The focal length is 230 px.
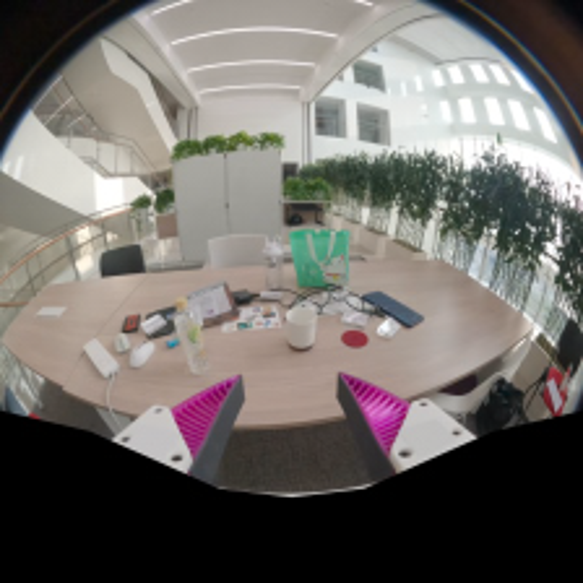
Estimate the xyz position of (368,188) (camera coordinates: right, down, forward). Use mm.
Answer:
(1471, -1957, 3900)

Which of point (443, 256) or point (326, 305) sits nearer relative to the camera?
point (326, 305)

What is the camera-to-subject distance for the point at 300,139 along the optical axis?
299.70 inches

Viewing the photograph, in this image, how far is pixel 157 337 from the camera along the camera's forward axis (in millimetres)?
702

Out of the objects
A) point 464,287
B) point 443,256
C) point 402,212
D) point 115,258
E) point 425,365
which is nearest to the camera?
point 425,365

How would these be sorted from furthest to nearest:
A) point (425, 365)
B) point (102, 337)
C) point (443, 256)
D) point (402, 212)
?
point (402, 212) → point (443, 256) → point (102, 337) → point (425, 365)

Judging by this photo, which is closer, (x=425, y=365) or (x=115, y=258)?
(x=425, y=365)

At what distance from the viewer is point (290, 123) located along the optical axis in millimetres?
7255

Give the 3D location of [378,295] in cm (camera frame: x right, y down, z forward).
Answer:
(38.5, 2.2, 95.9)

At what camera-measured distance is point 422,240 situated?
9.608ft

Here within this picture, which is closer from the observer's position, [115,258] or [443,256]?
[115,258]

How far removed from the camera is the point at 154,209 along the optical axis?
2961 millimetres

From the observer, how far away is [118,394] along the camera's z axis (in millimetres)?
445

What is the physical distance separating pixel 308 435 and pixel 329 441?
12.6 centimetres

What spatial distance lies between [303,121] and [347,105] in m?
2.05

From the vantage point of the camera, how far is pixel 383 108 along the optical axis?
5820 mm

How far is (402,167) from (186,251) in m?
3.57

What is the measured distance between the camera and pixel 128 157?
157.99 inches

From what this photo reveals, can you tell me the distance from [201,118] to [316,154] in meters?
4.99

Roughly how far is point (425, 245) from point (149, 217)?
14.485 feet

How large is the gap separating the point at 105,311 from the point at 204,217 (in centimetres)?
250.1

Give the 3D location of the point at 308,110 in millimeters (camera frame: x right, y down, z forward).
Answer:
(672, -7249, 7002)

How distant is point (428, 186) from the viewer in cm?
248.5
